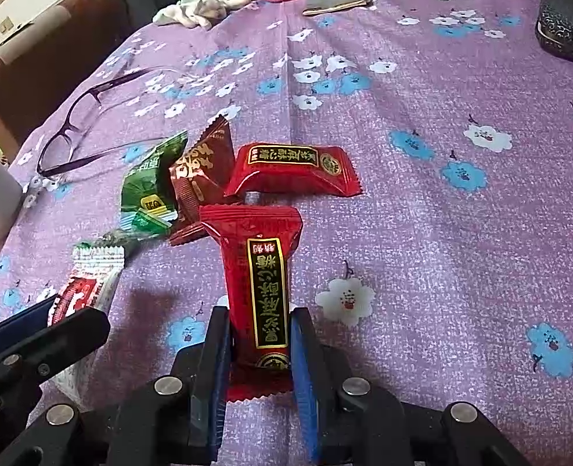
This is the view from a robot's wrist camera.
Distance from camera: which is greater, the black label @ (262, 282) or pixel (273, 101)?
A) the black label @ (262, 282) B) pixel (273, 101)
B
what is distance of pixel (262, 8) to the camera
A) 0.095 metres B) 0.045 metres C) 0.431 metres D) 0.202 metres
C
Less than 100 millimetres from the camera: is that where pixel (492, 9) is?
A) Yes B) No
B
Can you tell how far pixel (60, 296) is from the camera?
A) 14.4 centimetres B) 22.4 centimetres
A
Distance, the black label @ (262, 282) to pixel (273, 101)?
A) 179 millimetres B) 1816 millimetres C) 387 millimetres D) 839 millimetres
A
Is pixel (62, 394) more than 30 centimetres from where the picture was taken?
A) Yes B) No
B
